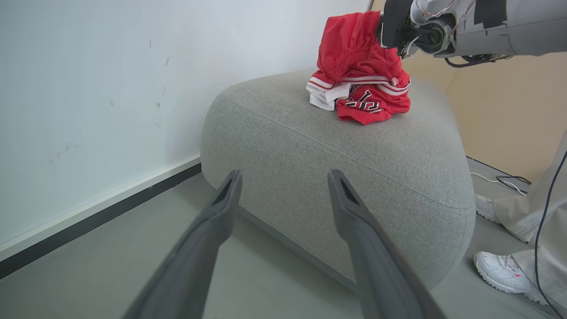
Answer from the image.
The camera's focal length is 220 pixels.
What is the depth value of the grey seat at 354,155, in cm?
approx. 35.1 cm
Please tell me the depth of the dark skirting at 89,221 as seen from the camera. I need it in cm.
approx. 44.9 cm
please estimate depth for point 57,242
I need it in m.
approx. 0.410 m
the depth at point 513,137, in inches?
approx. 46.3 in
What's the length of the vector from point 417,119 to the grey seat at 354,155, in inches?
approx. 9.2 in
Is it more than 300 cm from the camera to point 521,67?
no
